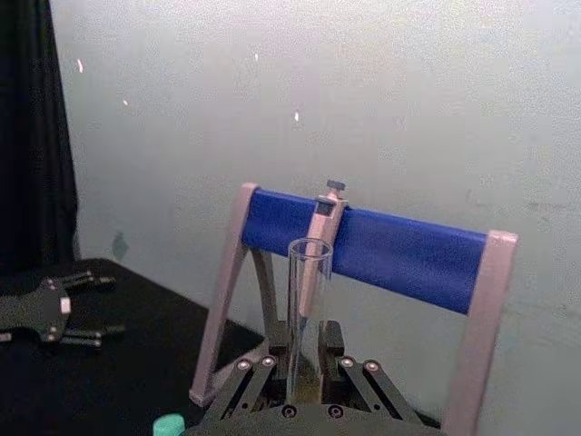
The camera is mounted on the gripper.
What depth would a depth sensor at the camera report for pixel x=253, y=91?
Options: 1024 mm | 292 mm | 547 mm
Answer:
547 mm
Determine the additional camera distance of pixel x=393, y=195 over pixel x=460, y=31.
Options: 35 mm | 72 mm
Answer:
72 mm
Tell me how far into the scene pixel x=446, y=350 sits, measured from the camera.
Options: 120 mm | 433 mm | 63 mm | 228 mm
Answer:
433 mm
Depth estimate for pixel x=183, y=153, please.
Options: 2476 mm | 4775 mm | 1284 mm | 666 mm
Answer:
666 mm
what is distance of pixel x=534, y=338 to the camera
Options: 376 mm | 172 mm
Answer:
376 mm
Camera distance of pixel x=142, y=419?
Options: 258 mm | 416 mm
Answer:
416 mm
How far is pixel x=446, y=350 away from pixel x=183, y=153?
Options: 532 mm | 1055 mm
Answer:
532 mm
